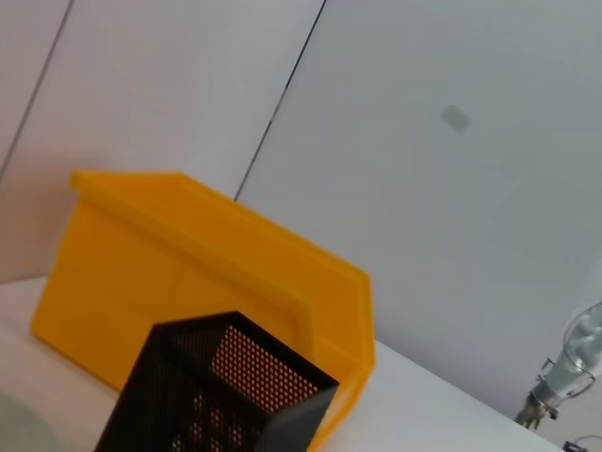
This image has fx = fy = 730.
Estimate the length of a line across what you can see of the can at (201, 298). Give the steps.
Real size ~ 23.8 cm
Edges: (57, 253), (374, 353)
Size in pixels = sqrt((374 - 57)**2 + (353 - 253)**2) = 332 px
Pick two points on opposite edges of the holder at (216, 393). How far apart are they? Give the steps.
Real size ~ 10.2 cm
Edges: (125, 382), (337, 382)
Size in pixels = 337 - 125 = 212 px
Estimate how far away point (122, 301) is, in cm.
47.1
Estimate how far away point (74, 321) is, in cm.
48.5
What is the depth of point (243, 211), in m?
0.583
